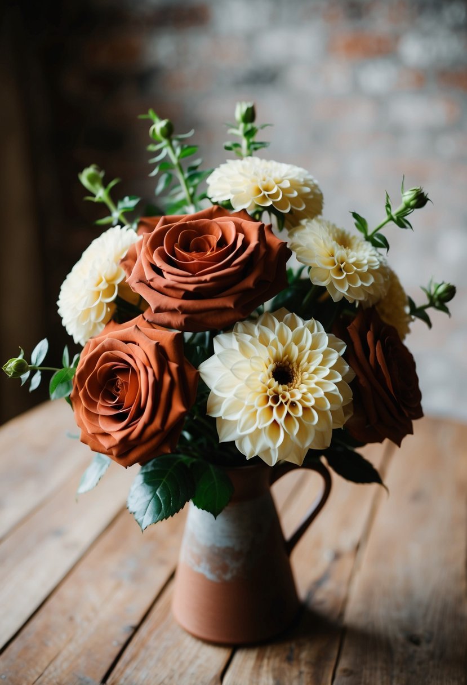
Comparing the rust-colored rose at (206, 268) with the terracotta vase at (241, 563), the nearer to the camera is the rust-colored rose.
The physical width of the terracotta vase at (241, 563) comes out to 9.1 cm.
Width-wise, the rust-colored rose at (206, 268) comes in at 10.3 cm.
